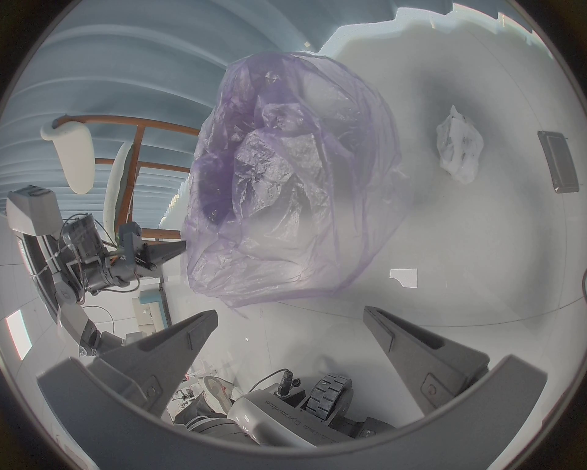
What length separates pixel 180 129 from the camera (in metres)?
0.435

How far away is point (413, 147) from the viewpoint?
22.2cm

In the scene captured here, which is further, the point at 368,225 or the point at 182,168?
the point at 182,168

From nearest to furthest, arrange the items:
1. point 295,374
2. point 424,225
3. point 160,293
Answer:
point 424,225
point 295,374
point 160,293

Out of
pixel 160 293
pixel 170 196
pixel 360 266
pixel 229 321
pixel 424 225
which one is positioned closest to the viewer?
pixel 424 225

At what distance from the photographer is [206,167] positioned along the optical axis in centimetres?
20.1

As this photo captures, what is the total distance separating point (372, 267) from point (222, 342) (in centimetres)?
88.0

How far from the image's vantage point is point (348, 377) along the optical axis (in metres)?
0.286

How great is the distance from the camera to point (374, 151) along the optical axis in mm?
238

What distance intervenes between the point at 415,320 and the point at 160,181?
5.404 feet

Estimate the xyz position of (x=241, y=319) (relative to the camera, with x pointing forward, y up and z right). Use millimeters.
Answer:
(577, -340, -211)

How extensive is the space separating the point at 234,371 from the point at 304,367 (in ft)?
1.916

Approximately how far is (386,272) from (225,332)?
79.1 cm

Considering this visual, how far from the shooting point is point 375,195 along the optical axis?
0.244 metres

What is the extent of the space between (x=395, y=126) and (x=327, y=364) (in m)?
0.550

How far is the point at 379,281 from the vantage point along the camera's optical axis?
25.9cm

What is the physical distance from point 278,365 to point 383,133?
2.266 feet

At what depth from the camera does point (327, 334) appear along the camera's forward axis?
1.068 ft

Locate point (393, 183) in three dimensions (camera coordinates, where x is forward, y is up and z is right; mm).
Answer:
(233, 86, 167)

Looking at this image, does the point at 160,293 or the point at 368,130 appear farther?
the point at 160,293

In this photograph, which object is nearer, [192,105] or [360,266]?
[360,266]

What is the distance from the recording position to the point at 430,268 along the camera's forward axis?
0.201 m

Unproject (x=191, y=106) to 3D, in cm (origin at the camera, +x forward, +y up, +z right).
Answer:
(47.7, 54.0, -42.6)
